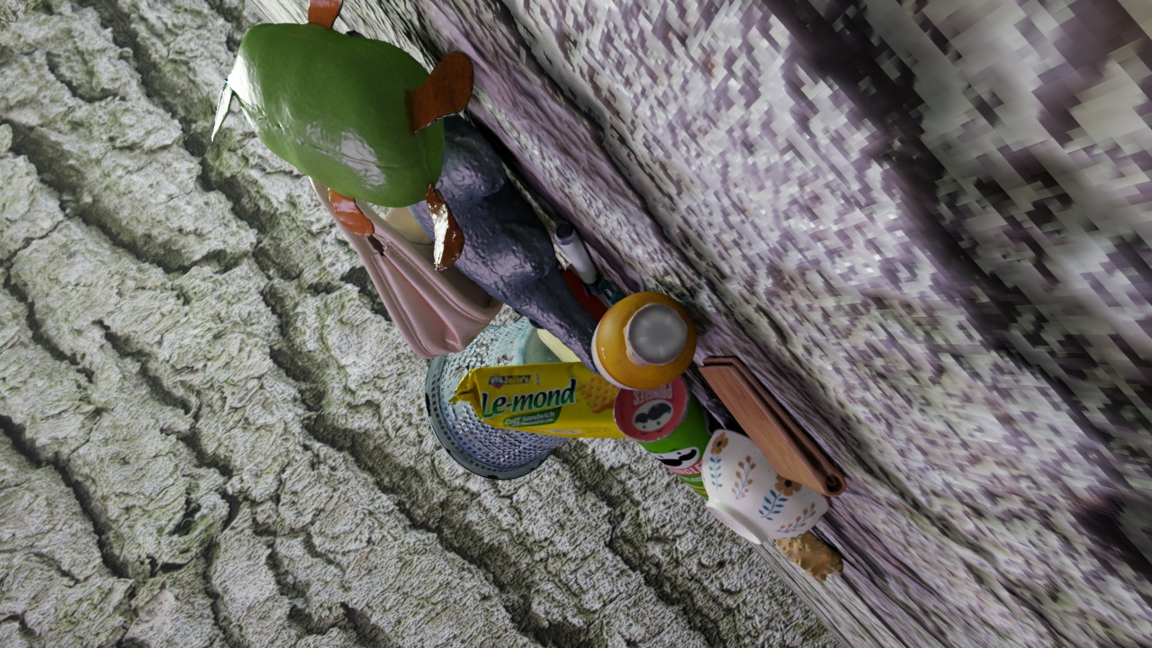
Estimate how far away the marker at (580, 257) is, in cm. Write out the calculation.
Opposite edges: (558, 224), (593, 285)
True size parallel to the image plane ≈ 6.3 cm
Size in the image = √((593 - 558)² + (285 - 224)²) = 70 px
Focal length ≈ 830 px
Depth = focal length × true size / size in the image = 830 × 6.3 / 70 = 74.7 cm
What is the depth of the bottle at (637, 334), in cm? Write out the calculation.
Opposite edges: (591, 340), (696, 340)
True size parallel to the image plane ≈ 7.5 cm
Size in the image = 696 - 591 = 105 px
Depth = focal length × true size / size in the image = 830 × 7.5 / 105 = 59.3 cm
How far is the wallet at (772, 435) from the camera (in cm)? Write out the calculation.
Opposite edges: (706, 358), (831, 496)
True size parallel to the image plane ≈ 13.3 cm
Size in the image = √((831 - 706)² + (496 - 358)²) = 186 px
Depth = focal length × true size / size in the image = 830 × 13.3 / 186 = 59.3 cm
